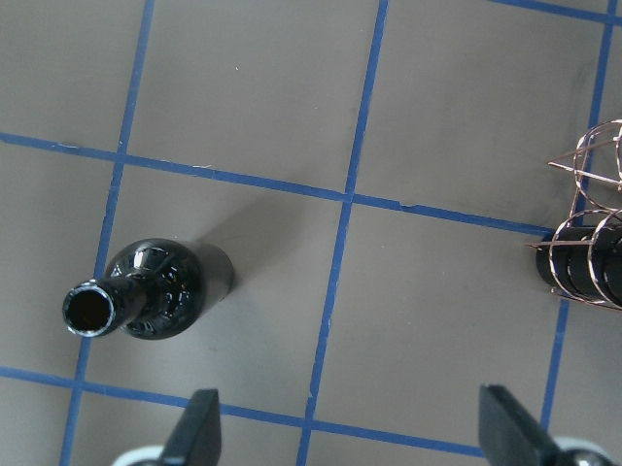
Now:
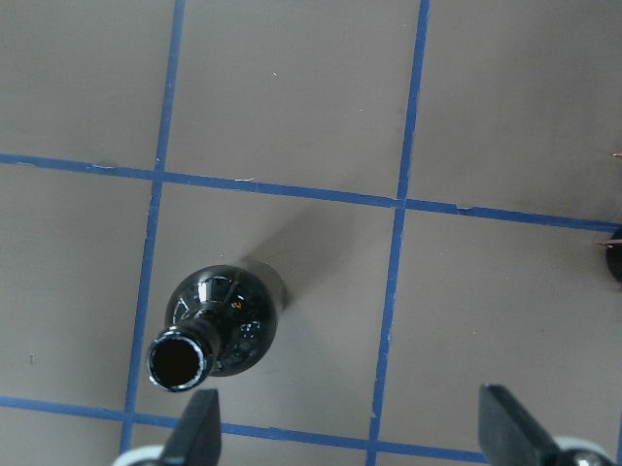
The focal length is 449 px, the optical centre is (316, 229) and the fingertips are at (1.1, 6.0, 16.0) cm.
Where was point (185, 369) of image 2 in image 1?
[97, 318]
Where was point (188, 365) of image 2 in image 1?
[100, 315]
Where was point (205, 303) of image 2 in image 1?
[138, 269]
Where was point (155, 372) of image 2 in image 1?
[70, 317]
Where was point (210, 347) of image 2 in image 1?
[123, 302]
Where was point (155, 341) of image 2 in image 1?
[73, 290]
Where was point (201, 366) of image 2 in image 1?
[111, 317]
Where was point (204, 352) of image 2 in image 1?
[116, 305]
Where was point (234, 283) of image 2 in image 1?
[170, 256]
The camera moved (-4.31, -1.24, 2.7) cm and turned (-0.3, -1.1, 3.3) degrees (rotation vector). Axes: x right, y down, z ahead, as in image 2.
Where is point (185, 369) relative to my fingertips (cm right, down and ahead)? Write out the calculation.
Same point in image 1: (97, 318)
Lens distortion: small
Without the rotation = (97, 318) rotated by (0.3, 1.1, -3.3) degrees = (113, 327)
Parallax in x = 113 - 185 = -72 px
Pixels from centre = 113 - 316 = -203 px
Depth = (focal length × move right - pixels from centre × move ahead) / parallax = (449 × (-4.31) - (-203) × 2.7) / (-72) = (-1935.19 - (-548.1)) / (-72) = -1387.09 / (-72) = 19.3 cm
Right of the camera = (x - centre x) × depth / focal length = (185 - 316) × 19.3 / 449 = -5.6 cm
Down from the camera = (y - centre y) × depth / focal length = (369 - 229) × 19.3 / 449 = 6.0 cm
From the fingertips = (right, down, depth) - fingertips = (-5.6, 6.0, 19.3) - (1.1, 6.0, 16.0) = (-6.7, 0.0, 3.3) cm
Between the fingers? no
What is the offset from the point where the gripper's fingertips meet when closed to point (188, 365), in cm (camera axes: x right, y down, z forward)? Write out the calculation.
Same point in image 1: (100, 315)
Lens distortion: small
Without the rotation = (100, 315) rotated by (0.3, 1.1, -3.3) degrees = (116, 324)
Parallax in x = 116 - 188 = -72 px
Pixels from centre = 116 - 316 = -200 px
Depth = (focal length × move right - pixels from centre × move ahead) / parallax = (449 × (-4.31) - (-200) × 2.7) / (-72) = (-1935.19 - (-540)) / (-72) = -1395.19 / (-72) = 19.4 cm
Right of the camera = (x - centre x) × depth / focal length = (188 - 316) × 19.4 / 449 = -5.5 cm
Down from the camera = (y - centre y) × depth / focal length = (365 - 229) × 19.4 / 449 = 5.9 cm
From the fingertips = (right, down, depth) - fingertips = (-5.5, 5.9, 19.4) - (1.1, 6.0, 16.0) = (-6.6, -0.1, 3.4) cm
Between the fingers? no
